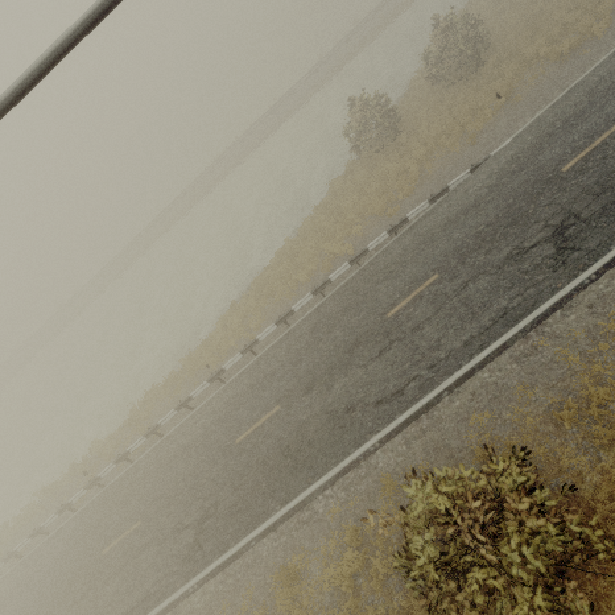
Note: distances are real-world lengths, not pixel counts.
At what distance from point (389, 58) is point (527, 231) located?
2622 cm

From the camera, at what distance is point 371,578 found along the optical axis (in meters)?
10.2

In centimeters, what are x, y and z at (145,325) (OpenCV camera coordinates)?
(-1237, 137, 3232)

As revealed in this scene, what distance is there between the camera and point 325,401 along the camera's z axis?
14.3 meters

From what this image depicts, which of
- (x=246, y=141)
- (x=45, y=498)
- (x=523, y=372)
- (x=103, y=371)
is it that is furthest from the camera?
(x=246, y=141)

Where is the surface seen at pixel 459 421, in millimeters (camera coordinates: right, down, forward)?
(4044, 3031, 11212)

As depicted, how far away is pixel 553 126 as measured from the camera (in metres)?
15.5

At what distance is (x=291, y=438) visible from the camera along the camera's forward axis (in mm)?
14310

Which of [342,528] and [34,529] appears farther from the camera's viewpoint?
[34,529]

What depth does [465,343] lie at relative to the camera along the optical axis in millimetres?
12315

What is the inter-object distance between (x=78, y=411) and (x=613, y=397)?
1249 inches

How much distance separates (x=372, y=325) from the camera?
15096mm

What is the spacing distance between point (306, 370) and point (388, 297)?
407 centimetres

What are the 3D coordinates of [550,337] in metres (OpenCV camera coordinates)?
(6.36, 0.78, 11.03)

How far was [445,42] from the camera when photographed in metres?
20.8

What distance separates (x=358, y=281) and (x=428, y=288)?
3.54 metres

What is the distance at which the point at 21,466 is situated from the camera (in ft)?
101

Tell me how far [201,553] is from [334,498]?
523 cm

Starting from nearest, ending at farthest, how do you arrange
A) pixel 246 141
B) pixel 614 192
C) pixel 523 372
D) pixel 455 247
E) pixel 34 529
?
pixel 523 372 < pixel 614 192 < pixel 455 247 < pixel 34 529 < pixel 246 141

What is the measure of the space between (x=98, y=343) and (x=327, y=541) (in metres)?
32.3

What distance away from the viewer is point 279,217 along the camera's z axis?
1113 inches

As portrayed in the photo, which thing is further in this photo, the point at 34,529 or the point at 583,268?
the point at 34,529

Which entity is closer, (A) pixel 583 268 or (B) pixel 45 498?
(A) pixel 583 268
